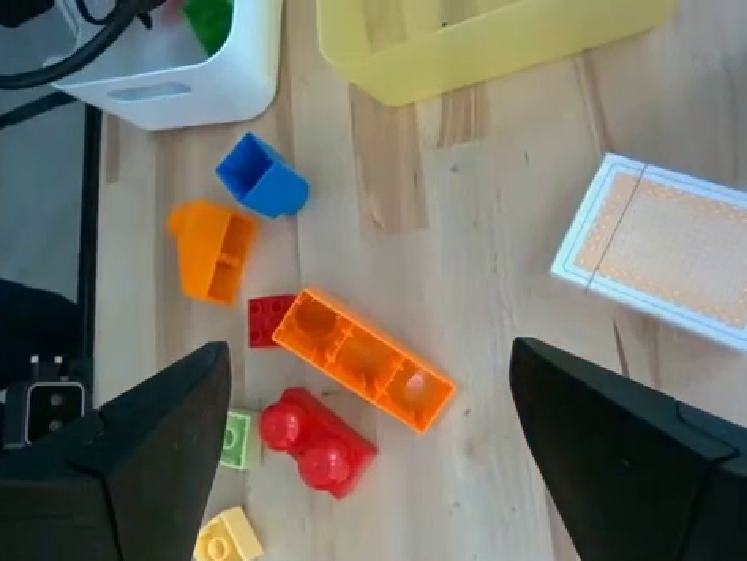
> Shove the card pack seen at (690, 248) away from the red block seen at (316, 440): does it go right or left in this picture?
right
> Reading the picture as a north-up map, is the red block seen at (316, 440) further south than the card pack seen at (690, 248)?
yes
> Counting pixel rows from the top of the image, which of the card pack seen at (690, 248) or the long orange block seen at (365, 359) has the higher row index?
the long orange block
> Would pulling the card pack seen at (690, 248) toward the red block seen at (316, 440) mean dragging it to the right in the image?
no
